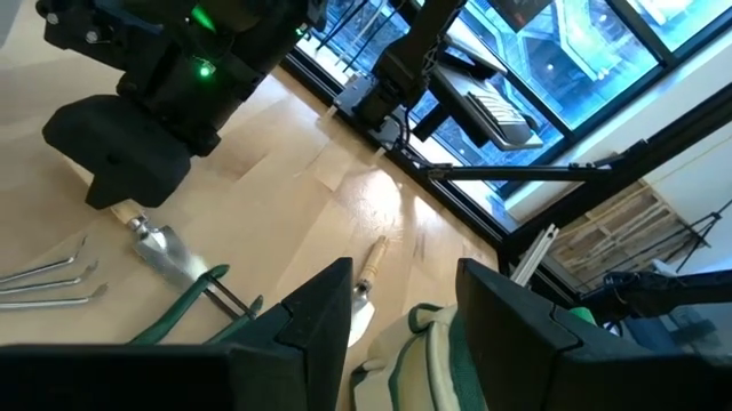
The spot at pixel [348, 86]: more than 1 m from the lens or not?
[A] Yes
[B] No
-> B
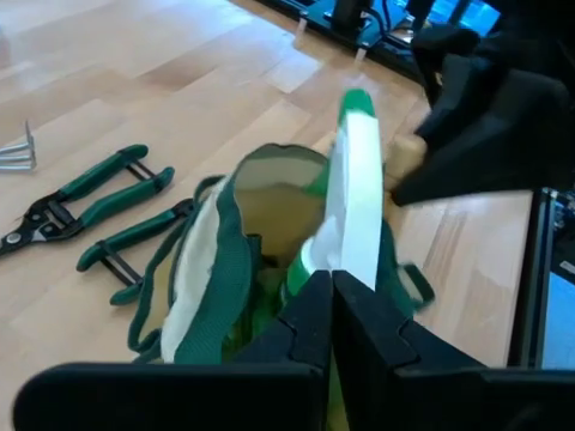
The spot at pixel [454, 350]: more than 0.03 m from the lens or not?
[A] Yes
[B] No
-> A
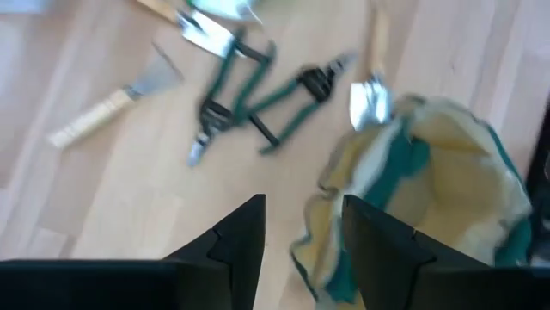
The spot at pixel [528, 71]: more than 0.5 m from the lens or not?
[A] Yes
[B] No
-> B
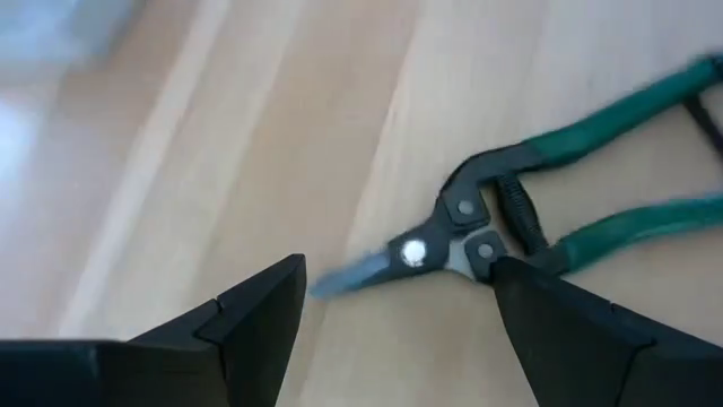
The spot at pixel [182, 261]: more than 0.1 m from the lens or not?
[A] No
[B] Yes
-> B
